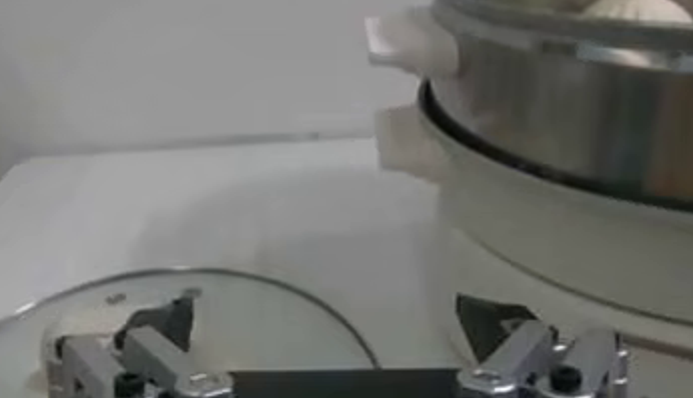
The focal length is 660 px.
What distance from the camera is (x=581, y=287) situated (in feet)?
1.04

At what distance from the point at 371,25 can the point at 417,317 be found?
199 mm

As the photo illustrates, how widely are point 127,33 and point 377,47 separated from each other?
1.371ft

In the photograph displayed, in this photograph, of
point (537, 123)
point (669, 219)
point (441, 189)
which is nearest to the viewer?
point (669, 219)

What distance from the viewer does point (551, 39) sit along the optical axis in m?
0.27

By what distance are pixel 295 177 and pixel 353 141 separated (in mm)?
103

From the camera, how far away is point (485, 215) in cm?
34.5

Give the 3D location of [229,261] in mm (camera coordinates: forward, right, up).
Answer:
(516, -93, -48)

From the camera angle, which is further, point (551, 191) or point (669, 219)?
point (551, 191)

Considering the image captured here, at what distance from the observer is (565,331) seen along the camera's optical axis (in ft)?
1.07

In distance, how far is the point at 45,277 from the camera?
0.50m

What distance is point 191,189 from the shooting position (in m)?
0.63

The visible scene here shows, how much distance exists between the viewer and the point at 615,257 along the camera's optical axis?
297mm

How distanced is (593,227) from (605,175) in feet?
0.09

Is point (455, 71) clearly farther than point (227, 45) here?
No

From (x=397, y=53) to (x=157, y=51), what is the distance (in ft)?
1.38

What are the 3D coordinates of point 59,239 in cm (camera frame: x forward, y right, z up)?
(54.6, -24.6, -3.4)

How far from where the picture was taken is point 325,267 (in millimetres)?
506

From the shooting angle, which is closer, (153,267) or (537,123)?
(537,123)

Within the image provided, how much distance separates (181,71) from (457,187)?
1.396ft

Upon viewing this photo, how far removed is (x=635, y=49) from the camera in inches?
9.91

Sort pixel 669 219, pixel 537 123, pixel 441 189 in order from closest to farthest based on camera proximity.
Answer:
pixel 669 219 < pixel 537 123 < pixel 441 189

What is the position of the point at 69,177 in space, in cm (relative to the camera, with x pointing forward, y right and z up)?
(65.5, -28.6, 2.2)
